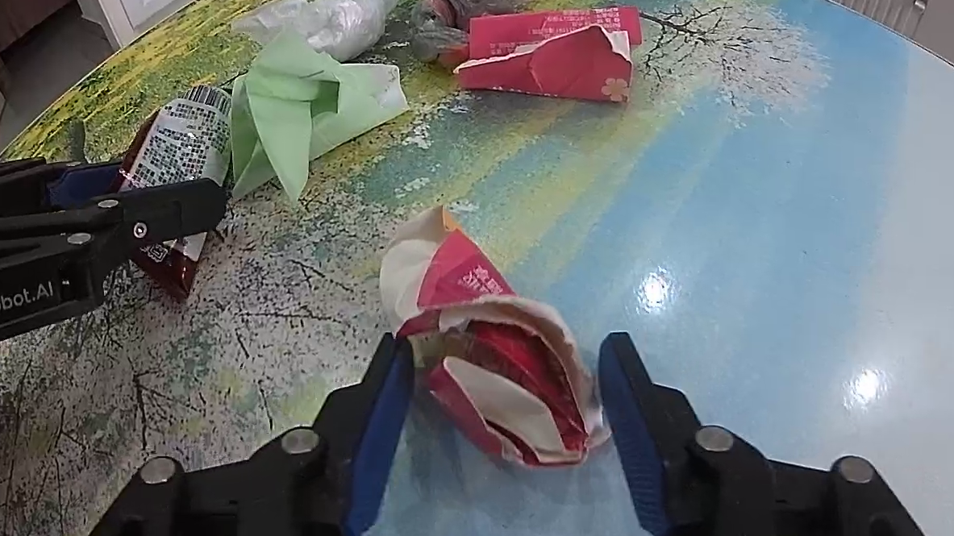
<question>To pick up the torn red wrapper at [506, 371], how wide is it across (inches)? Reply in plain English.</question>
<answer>1.3 in or so.</answer>
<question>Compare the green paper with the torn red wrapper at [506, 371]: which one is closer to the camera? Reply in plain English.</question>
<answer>The closer one is the torn red wrapper.</answer>
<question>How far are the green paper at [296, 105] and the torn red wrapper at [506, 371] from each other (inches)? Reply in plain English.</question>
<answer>roughly 4.6 in</answer>
